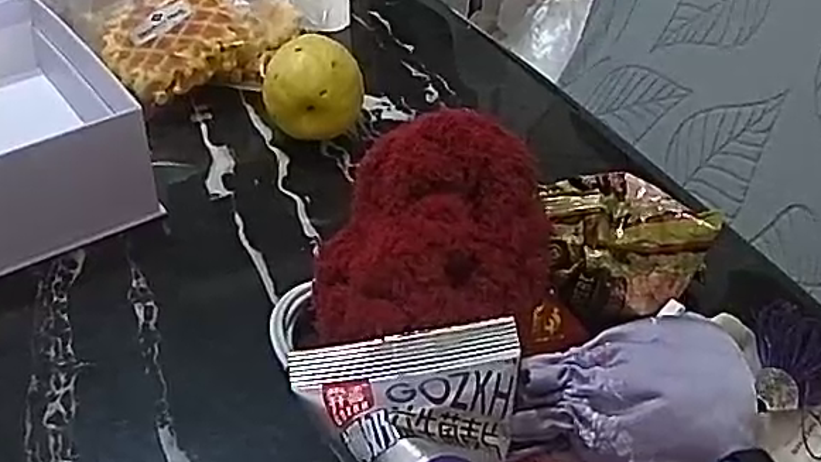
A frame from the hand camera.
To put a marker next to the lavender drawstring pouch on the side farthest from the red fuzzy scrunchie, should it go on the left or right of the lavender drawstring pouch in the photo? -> right
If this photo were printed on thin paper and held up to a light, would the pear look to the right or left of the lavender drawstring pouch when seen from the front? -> left
